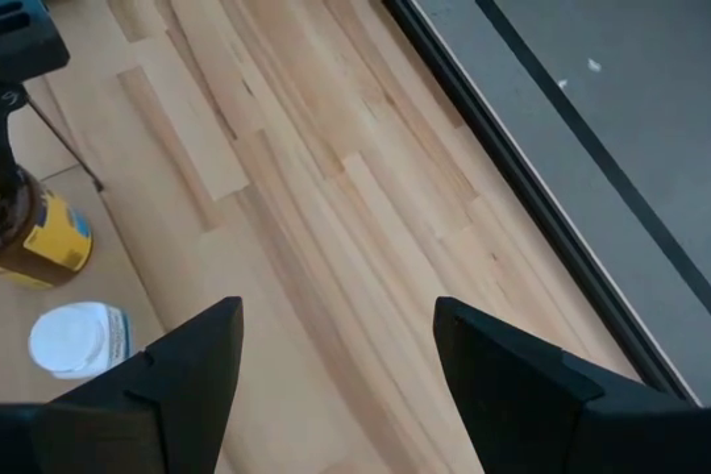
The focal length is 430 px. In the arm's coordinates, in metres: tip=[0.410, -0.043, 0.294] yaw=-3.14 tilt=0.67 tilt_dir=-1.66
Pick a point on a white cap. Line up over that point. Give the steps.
White cap: pixel (67, 331)
Going straight down, the gripper lands at: (290, 357)
Gap right in the picture ≈ -0.145 m
Gap up in the picture ≈ 0.008 m
Picture right, in the arm's axes = (cos(yaw), sin(yaw)) = (cos(-3.14), sin(-3.14)) = (-1.000, -0.002)
Picture up, in the arm's axes = (-sin(yaw), cos(yaw)) = (0.002, -1.000)
Move = gap right * picture right + gap up * picture up = -0.145 * (-1.000, -0.002) + 0.008 * (0.002, -1.000) = (0.145, -0.008) m
New position = tip + move = (0.410, -0.043) + (0.145, -0.008) = (0.555, -0.051) m
Distance to move = sqrt(0.145^2 + (-0.008)^2) = 0.145 m
Lined up already (within 0.02 m)? 0.145 >= 0.02, so no
